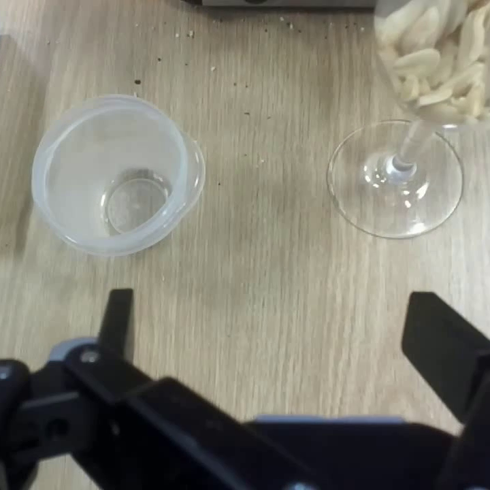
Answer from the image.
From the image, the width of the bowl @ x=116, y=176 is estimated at 3.8in.
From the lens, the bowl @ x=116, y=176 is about 13.3in away.
